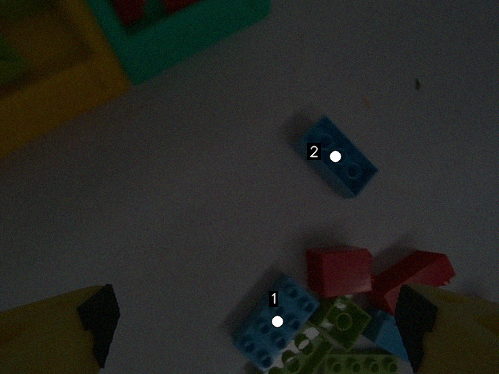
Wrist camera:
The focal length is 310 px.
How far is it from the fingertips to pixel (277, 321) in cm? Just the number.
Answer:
14.5
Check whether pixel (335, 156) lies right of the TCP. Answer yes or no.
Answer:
Yes
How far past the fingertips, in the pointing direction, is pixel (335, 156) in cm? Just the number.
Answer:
16.6
